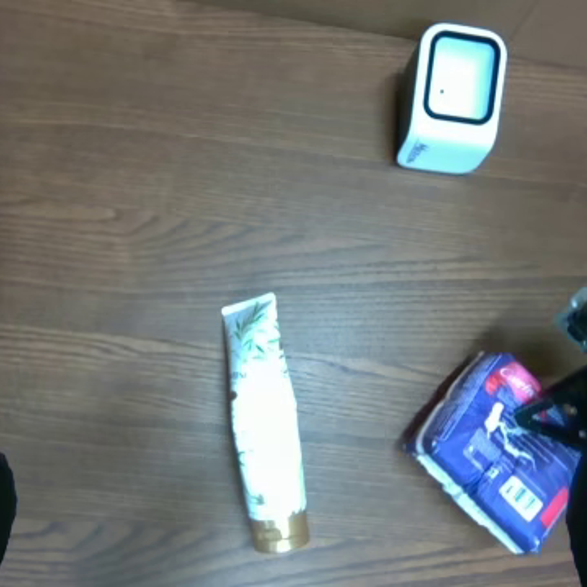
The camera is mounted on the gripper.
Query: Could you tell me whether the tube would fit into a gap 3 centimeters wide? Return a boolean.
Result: false
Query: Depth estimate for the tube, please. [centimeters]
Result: approximately 44.0 centimeters
